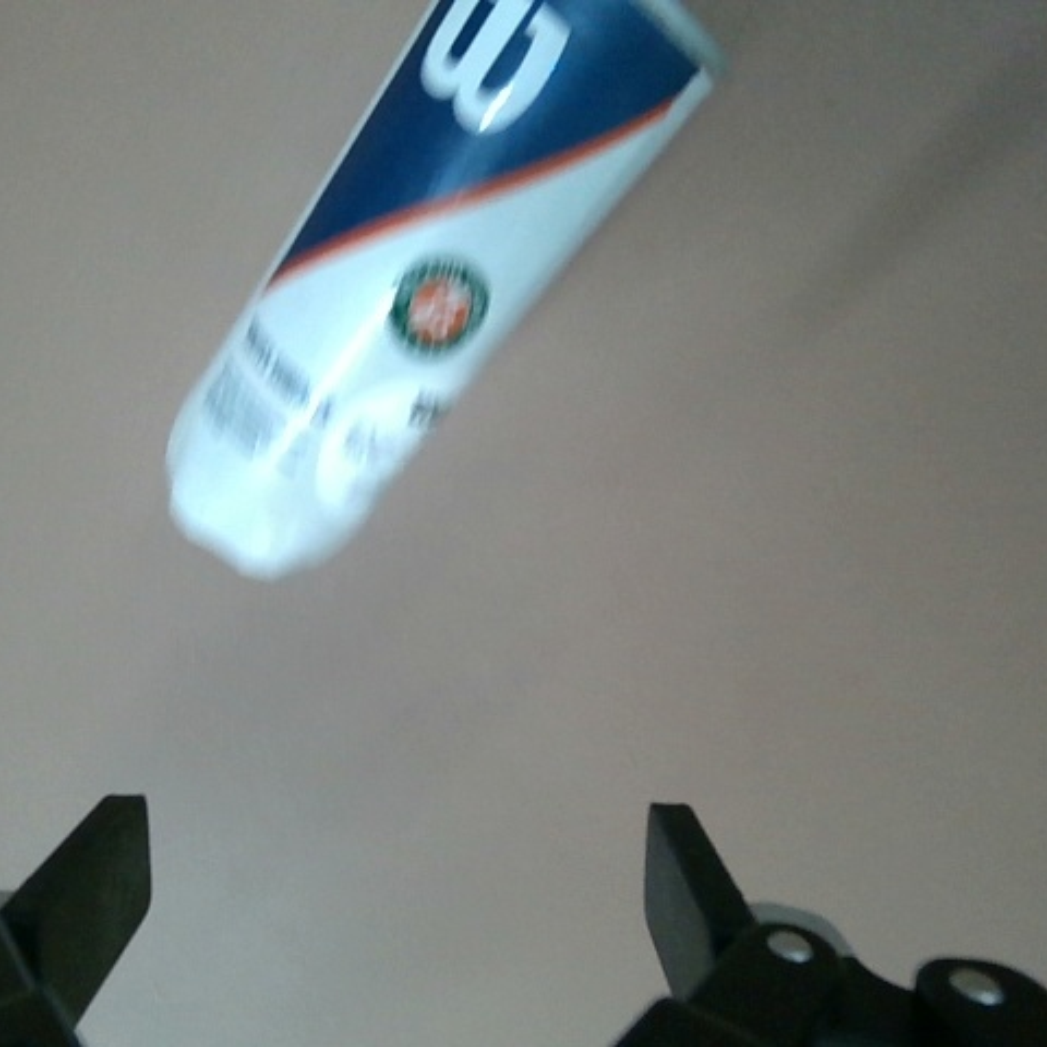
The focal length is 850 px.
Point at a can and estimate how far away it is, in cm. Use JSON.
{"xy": [520, 114], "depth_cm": 20.9}
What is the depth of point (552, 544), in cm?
34.6
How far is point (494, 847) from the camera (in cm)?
43.4
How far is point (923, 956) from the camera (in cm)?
42.6
